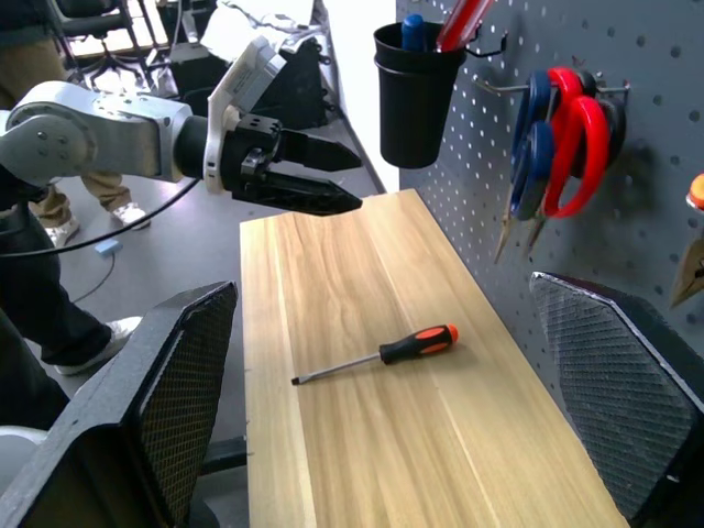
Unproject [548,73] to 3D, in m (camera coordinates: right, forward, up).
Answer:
(0.127, 0.273, 0.121)

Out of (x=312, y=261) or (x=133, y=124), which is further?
(x=312, y=261)

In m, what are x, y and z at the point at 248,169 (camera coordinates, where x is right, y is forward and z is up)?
(-0.076, 0.335, 0.072)

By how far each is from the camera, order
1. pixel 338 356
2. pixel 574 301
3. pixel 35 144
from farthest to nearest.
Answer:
1. pixel 338 356
2. pixel 35 144
3. pixel 574 301

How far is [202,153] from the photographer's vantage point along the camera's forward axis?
347mm

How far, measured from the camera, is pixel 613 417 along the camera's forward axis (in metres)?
0.074

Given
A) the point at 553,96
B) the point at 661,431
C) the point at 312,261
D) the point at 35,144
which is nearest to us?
the point at 661,431

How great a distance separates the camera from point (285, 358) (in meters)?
0.479

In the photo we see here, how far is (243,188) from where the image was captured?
1.143 ft

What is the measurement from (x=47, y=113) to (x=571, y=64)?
1.206 ft

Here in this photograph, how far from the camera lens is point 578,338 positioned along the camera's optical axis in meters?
0.084

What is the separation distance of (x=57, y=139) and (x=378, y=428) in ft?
1.173

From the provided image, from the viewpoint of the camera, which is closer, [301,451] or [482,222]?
[301,451]

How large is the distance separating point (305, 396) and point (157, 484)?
388mm

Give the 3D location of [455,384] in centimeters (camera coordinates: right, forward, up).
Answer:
(10.8, 43.1, -12.0)

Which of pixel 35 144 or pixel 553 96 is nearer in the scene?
pixel 553 96

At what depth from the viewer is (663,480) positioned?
2.48 inches

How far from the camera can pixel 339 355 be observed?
1.552 ft

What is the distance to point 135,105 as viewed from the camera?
339 mm

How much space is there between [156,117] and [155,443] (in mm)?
326

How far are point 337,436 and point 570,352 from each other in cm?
34.9

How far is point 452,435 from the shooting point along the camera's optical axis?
391 millimetres

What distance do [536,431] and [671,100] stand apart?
11.26 inches
